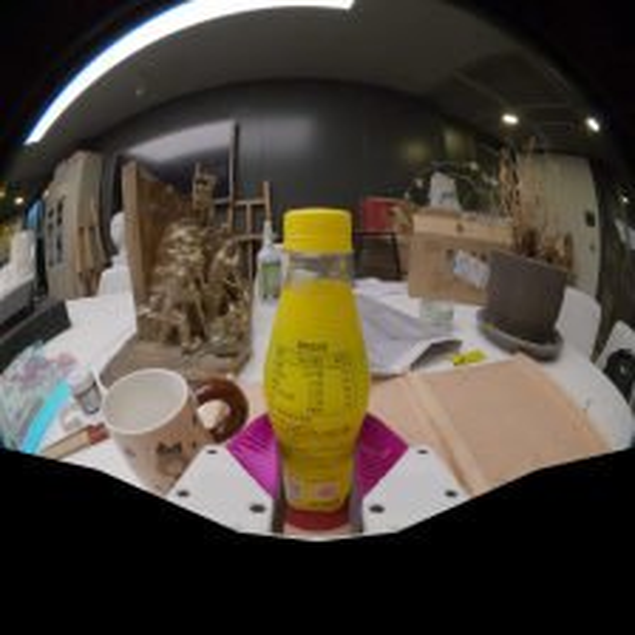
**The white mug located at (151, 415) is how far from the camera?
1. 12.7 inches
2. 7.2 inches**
2. 7.2 inches

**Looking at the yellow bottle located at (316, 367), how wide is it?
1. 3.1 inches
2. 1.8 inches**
2. 1.8 inches

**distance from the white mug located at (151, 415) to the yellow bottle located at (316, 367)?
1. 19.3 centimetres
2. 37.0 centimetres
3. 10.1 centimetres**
1. 19.3 centimetres

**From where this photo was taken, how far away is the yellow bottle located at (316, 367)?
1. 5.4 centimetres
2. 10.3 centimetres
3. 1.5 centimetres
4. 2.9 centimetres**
2. 10.3 centimetres

